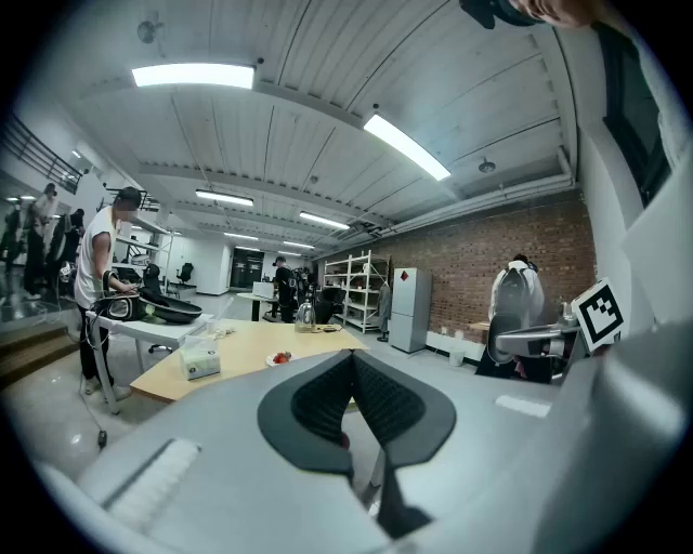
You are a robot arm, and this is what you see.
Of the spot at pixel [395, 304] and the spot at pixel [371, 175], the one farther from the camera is the spot at pixel [395, 304].
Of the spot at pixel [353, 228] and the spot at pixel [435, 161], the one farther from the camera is the spot at pixel [353, 228].
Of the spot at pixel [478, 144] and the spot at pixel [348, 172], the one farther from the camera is the spot at pixel [348, 172].
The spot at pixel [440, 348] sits 2.60 m from the camera.
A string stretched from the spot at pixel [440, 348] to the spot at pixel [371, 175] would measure 3.23 m.
